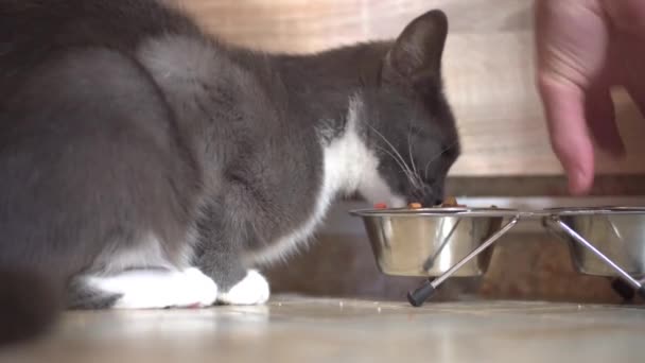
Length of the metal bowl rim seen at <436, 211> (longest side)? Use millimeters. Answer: 127
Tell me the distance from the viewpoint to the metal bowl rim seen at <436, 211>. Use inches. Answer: 32.7
